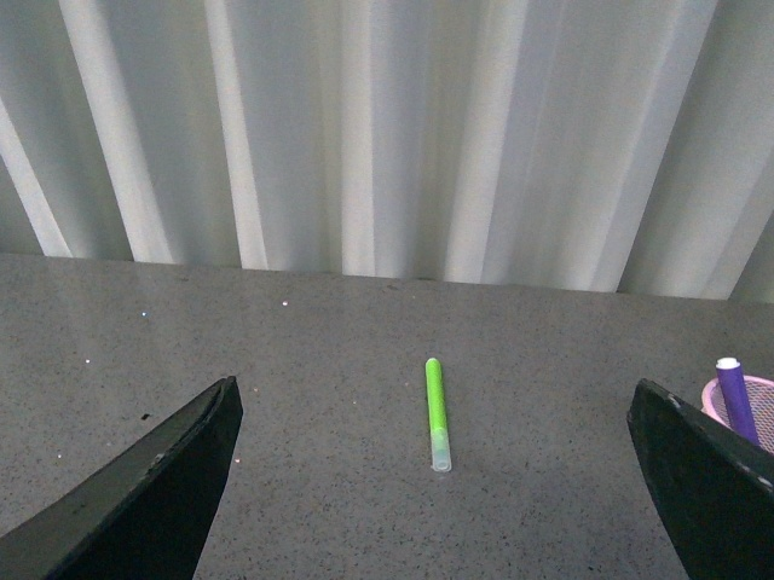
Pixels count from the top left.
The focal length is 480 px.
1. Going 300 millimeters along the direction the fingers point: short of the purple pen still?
No.
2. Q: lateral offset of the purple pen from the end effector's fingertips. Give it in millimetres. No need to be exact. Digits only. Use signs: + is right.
250
